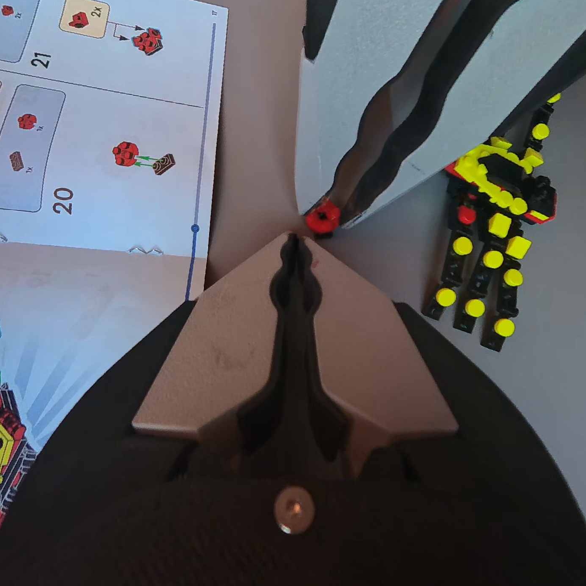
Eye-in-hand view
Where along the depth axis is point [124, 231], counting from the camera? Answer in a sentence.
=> It's about 13.5 cm away.
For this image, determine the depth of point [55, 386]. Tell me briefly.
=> Close to 11.3 cm.
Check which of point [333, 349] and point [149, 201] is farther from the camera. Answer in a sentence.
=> I'd go with point [149, 201].
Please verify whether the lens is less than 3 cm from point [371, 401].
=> nope
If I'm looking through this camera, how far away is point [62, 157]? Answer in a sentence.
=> The depth is 13.2 cm.
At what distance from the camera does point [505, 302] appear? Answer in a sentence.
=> I'd say 16.0 cm.
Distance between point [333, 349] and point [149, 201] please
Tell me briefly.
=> Estimated: 10.1 cm.
